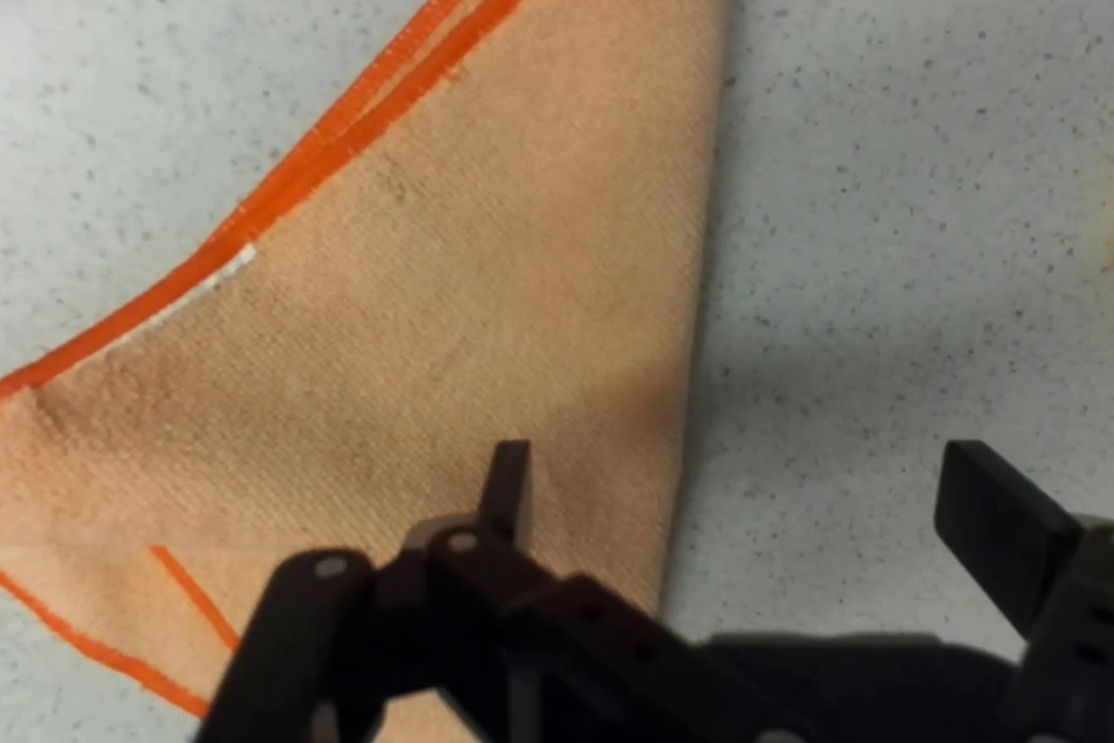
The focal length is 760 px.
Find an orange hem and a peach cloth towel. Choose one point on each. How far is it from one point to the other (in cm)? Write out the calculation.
Orange hem: pixel (218, 245), depth ≈ 18.4 cm
Peach cloth towel: pixel (538, 257), depth ≈ 19.4 cm
Difference in the image plane ≈ 7.8 cm
Depth difference = 19.4 − 18.4 = 1.0 cm
Distance = √(difference in the image plane² + depth difference²) = √(7.8² + 1.0²) = 7.9 cm
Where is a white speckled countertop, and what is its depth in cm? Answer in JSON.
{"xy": [849, 207], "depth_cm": 20.2}
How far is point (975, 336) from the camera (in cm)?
22.1
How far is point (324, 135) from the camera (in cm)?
17.9
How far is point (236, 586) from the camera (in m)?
0.215
